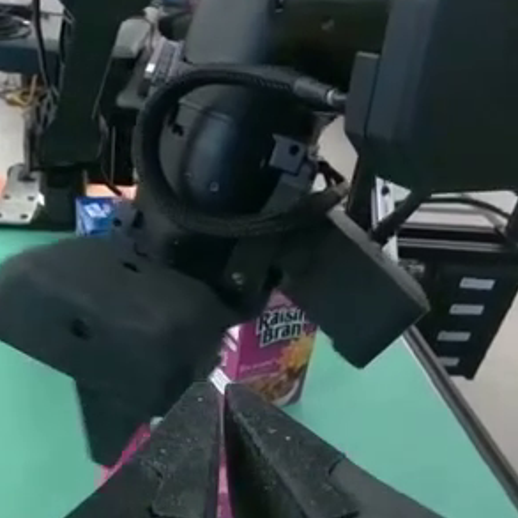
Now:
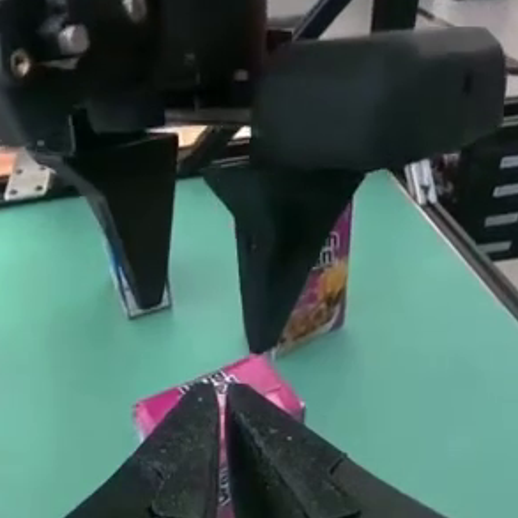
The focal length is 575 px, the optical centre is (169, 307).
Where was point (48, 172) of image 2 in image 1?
[36, 203]
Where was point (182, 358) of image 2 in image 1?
hidden
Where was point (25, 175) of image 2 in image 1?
[12, 202]
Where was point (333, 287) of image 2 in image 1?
[296, 361]
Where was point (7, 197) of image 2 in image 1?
out of view
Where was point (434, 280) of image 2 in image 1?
[389, 375]
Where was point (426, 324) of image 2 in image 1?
[378, 415]
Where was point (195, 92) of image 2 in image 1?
moved
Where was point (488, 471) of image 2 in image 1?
out of view
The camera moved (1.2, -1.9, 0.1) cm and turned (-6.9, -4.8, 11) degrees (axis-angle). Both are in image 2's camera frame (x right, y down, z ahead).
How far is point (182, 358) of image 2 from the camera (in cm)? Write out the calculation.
Same point in image 1: hidden, so can't triangulate
Depth ≈ 46.5 cm
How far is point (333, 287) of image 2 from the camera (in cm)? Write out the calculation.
Same point in image 1: (296, 361)
Lens distortion: small
With the camera's turn undone = (296, 361) rotated by (6.9, 4.8, -11) degrees = (349, 262)
Shift in y = 262 - 287 = -25 px
Pixels from centre = 262 - 307 = -45 px
Depth = (focal length × move down - pixels from centre × move ahead) / shift = (575 × (-1.9) - (-45) × 0.1) / (-25) = (-1092.5 - (-4.5)) / (-25) = -1088 / (-25) = 43.5 cm
